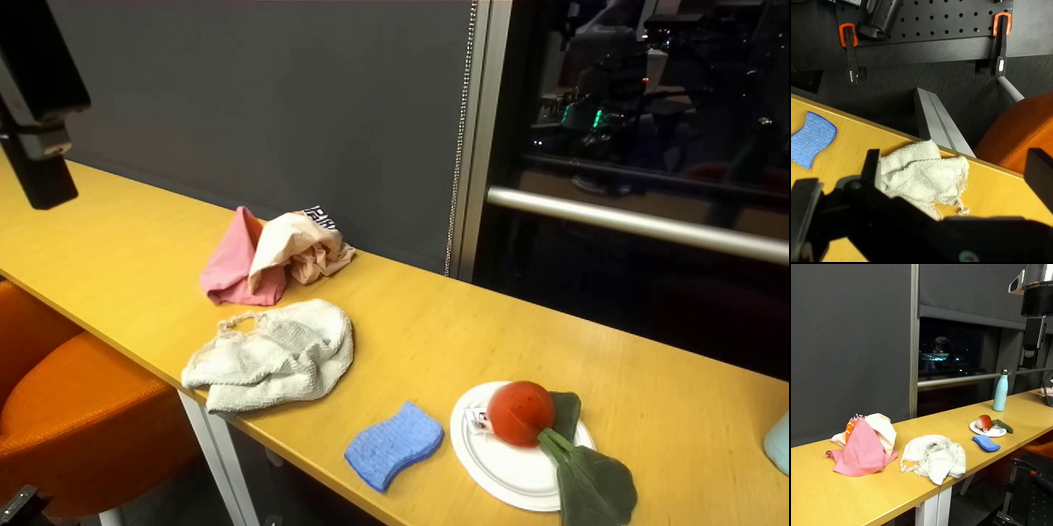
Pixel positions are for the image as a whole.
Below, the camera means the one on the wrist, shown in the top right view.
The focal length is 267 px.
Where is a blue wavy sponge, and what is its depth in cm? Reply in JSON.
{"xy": [810, 139], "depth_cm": 53.6}
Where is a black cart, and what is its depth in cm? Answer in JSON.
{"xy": [928, 51], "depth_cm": 48.9}
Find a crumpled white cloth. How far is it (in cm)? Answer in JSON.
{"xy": [925, 174], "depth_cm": 54.0}
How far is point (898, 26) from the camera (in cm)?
47.1
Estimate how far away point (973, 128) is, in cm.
133.0
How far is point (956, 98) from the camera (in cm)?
128.7
